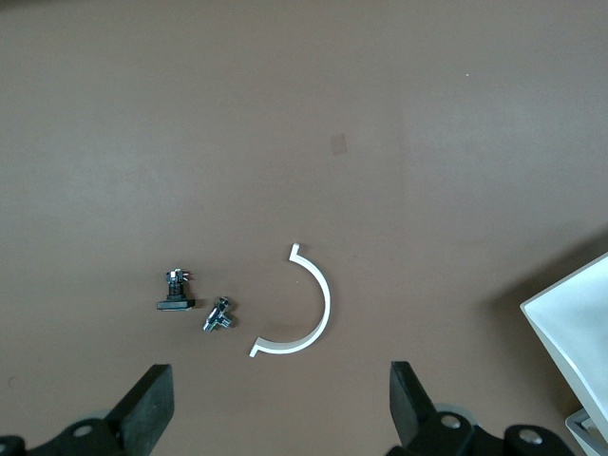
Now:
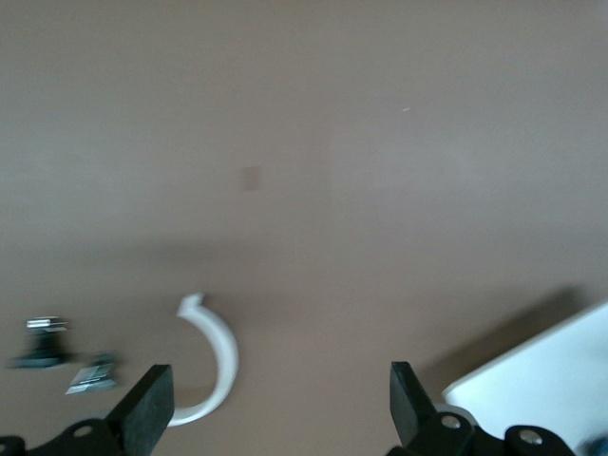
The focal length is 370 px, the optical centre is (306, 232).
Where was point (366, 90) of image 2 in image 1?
[431, 60]
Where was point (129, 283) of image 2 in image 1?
[241, 238]
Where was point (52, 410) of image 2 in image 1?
[185, 347]
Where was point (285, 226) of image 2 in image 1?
[368, 181]
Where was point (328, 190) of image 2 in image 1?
[403, 148]
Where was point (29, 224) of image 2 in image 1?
[160, 195]
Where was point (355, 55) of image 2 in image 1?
[421, 31]
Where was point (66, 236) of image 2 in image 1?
[189, 202]
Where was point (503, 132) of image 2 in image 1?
[555, 85]
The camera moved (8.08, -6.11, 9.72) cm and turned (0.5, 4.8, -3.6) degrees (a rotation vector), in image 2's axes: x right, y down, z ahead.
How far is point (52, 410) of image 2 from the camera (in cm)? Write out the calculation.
Same point in image 1: (185, 347)
Lens distortion: small
With the camera's turn undone = (185, 347) rotated by (-0.5, -4.8, 3.6) degrees = (142, 345)
Disparity in x = 142 - 52 = 90 px
Pixels from centre = 142 - 306 = -164 px
Depth = (focal length * move right - pixels from centre * move ahead) / disparity = (370 * 8.08 - (-164) * 9.72) / 90 = (2989.6 - (-1594.08)) / 90 = 4583.68 / 90 = 50.9 cm
